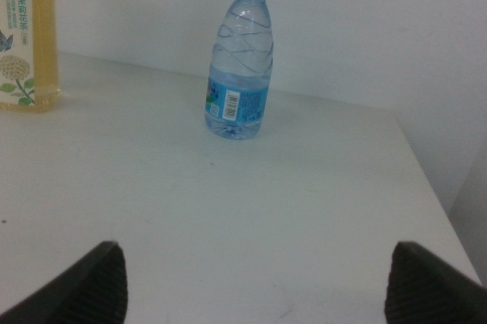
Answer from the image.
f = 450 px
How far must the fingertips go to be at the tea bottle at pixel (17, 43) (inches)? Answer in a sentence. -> Right now, the tea bottle at pixel (17, 43) is 15.8 inches from the gripper tips.
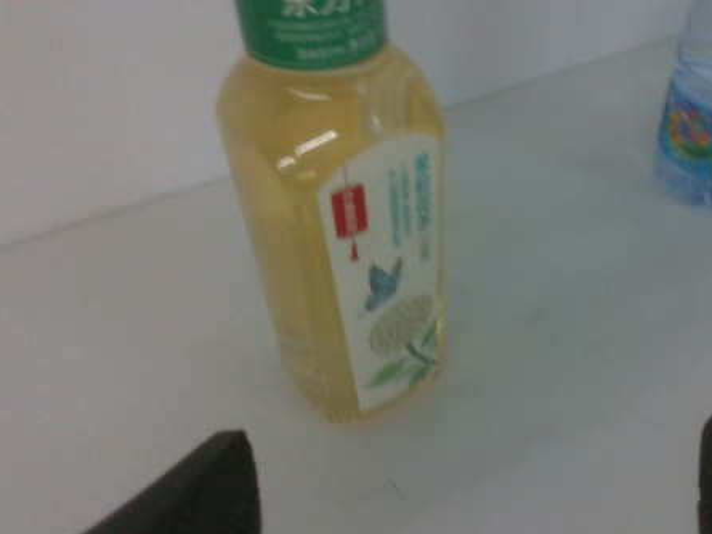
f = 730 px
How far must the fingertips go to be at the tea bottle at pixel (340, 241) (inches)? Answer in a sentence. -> Right now, the tea bottle at pixel (340, 241) is 5.2 inches from the gripper tips.
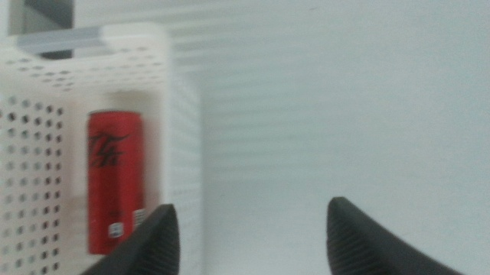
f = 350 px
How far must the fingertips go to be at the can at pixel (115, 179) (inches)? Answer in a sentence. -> Right now, the can at pixel (115, 179) is 10.2 inches from the gripper tips.
